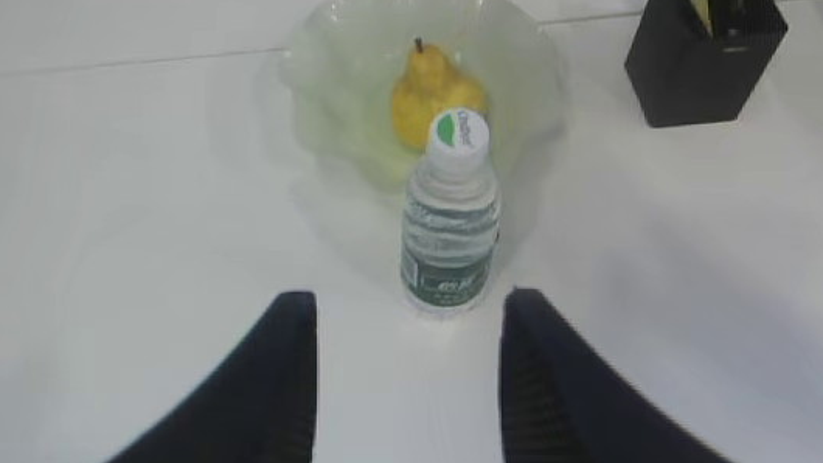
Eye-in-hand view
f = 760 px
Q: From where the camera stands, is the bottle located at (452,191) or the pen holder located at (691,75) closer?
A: bottle
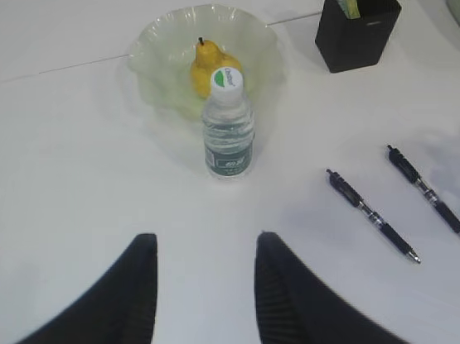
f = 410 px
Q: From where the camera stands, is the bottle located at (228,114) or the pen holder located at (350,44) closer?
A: bottle
